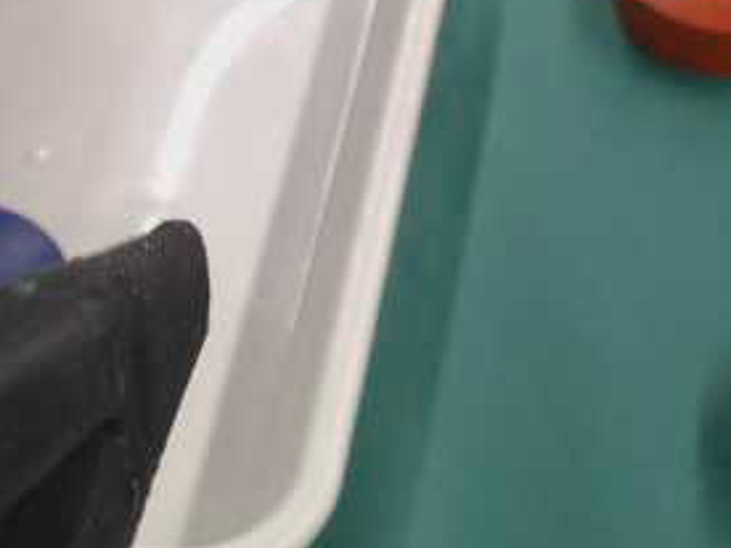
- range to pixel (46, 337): 0.127 meters
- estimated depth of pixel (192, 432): 0.436 meters
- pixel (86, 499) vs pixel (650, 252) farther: Pixel (650, 252)
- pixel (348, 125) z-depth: 0.498 meters
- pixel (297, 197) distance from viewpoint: 0.483 meters
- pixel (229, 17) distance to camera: 0.530 meters
